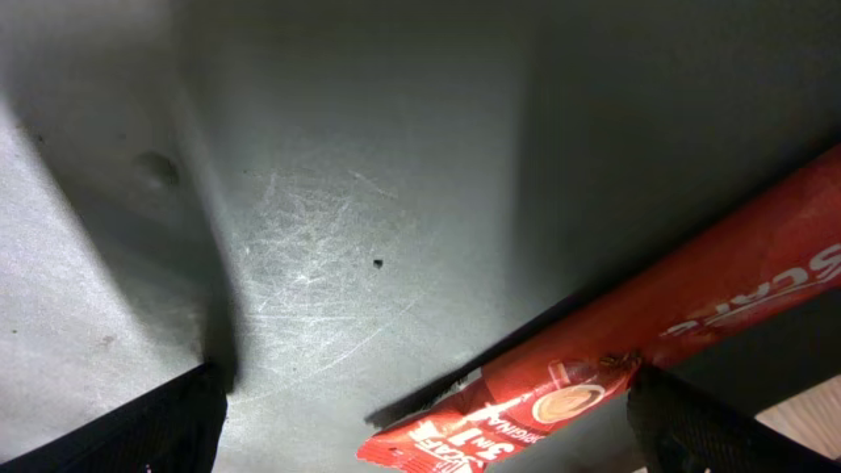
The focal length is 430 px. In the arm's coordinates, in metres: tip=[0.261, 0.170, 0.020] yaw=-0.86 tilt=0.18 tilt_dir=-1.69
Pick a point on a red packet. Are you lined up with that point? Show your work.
Red packet: pixel (760, 263)
Going straight down, the gripper lands at: (417, 373)
Gap right in the picture: about 0.060 m
Gap up in the picture: about 0.035 m
Picture right, in the arm's axes = (cos(yaw), sin(yaw)) = (cos(-0.86), sin(-0.86)) = (0.652, -0.758)
Picture up, in the arm's axes = (-sin(yaw), cos(yaw)) = (0.758, 0.652)
Move = gap right * picture right + gap up * picture up = 0.060 * (0.652, -0.758) + 0.035 * (0.758, 0.652) = (0.066, -0.023) m
Goal = tip + move = (0.261, 0.170) + (0.066, -0.023) = (0.327, 0.147) m
Distance to move = sqrt(0.066^2 + (-0.023)^2) = 0.070 m
Lined up (within 0.02 m)? 0.070 >= 0.02, so no
